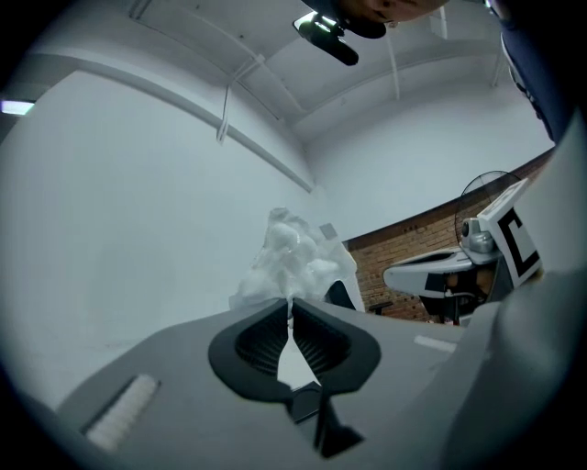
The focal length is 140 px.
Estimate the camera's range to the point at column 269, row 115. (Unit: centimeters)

137.3 cm

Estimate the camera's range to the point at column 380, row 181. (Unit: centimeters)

144.4 cm

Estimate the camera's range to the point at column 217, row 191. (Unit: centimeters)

60.3 cm

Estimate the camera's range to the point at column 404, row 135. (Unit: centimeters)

126.0 cm

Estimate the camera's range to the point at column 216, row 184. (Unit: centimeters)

60.8 cm

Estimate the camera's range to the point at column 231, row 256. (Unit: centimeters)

56.6 cm

